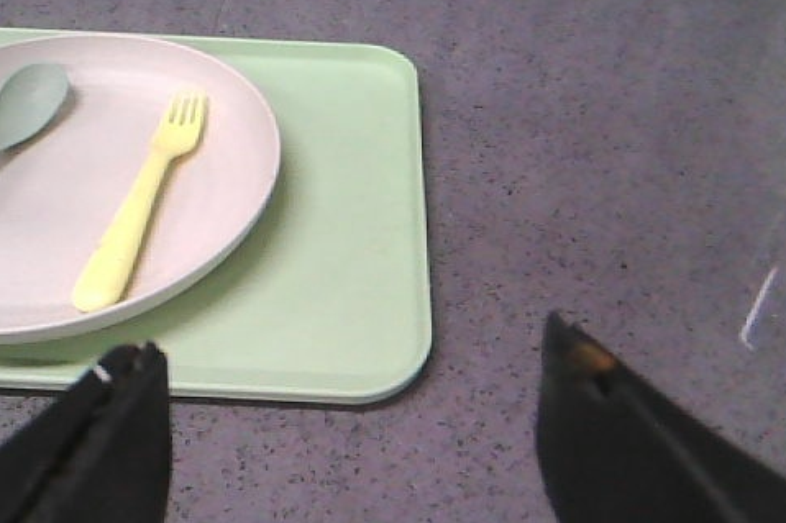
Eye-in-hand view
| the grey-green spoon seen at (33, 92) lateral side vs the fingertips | Left |
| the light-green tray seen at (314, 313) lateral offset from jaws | Left: 1.3 centimeters |
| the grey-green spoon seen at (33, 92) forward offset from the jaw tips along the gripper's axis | 36.3 centimeters |
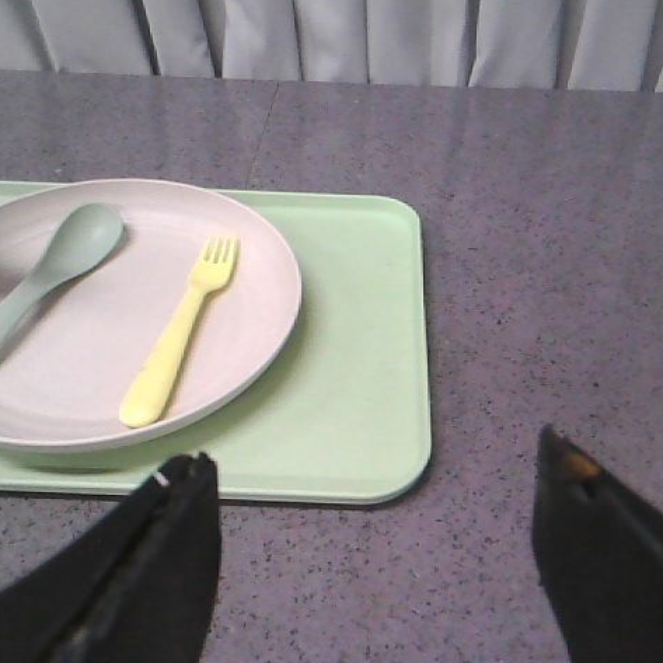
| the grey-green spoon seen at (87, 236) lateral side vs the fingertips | Left |
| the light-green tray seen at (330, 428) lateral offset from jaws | Left: 2.0 centimeters |
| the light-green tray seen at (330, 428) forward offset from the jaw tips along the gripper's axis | 22.0 centimeters |
